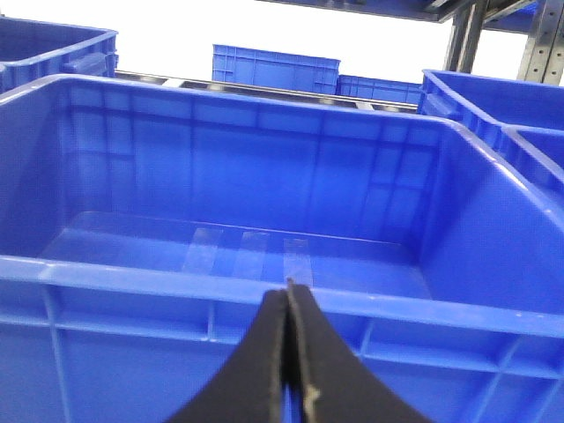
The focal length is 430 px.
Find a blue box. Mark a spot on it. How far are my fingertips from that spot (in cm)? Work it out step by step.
Where the fingertips would meet: at (290, 320), depth ≈ 11.7 cm
Blue box: at (249, 66), depth ≈ 145.9 cm
Ahead = object depth - fingertip depth = 145.9 - 11.7 = 134.2 cm
Right of the fingertips ≈ -10.2 cm
Down from the fingertips ≈ -48.4 cm
Total distance = √(ahead² + right² + down²) = √(134.2² + (-10.2)² + (-48.4)²) = 143.0 cm
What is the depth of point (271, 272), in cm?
46.0
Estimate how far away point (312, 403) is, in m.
0.066
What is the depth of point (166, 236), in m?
0.494
